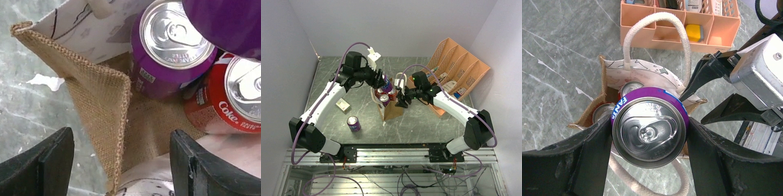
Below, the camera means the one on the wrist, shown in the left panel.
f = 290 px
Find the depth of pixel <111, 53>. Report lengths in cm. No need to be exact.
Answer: roughly 27 cm
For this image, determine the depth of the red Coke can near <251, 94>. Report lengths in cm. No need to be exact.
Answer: roughly 19 cm
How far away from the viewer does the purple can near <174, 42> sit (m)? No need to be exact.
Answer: roughly 0.20 m
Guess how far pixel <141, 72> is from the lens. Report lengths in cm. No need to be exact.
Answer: roughly 22 cm
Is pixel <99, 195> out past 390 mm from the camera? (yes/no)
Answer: no
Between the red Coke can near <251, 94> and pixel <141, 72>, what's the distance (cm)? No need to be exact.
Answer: roughly 8 cm
